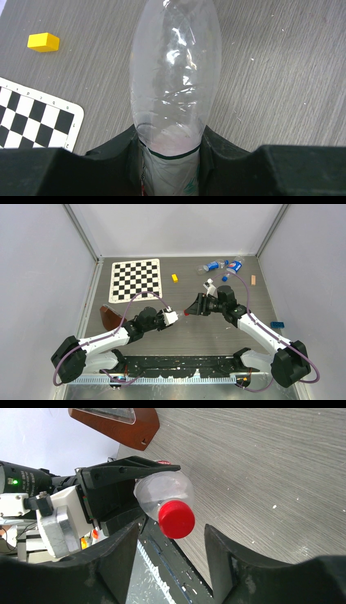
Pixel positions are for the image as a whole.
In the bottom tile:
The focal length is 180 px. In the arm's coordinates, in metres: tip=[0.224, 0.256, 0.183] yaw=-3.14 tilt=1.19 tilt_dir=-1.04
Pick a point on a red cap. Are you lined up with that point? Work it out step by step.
Red cap: pixel (176, 519)
Spot straight below the gripper: (170, 526)
Offset right in the picture ~ 0.004 m
Offset up in the picture ~ 0.006 m
Picture right, in the arm's axes = (cos(yaw), sin(yaw)) = (cos(-3.14), sin(-3.14)) = (-1.000, -0.002)
Picture up, in the arm's axes = (-sin(yaw), cos(yaw)) = (0.002, -1.000)
Move = offset right * picture right + offset up * picture up = 0.004 * (-1.000, -0.002) + 0.006 * (0.002, -1.000) = (-0.004, -0.006) m
Target = tip + move = (0.224, 0.256) + (-0.004, -0.006) = (0.220, 0.250) m
Distance to move = sqrt((-0.004)**2 + (-0.006)**2) = 0.007 m
Lined up (within 0.02 m)? 0.007 < 0.02, so yes
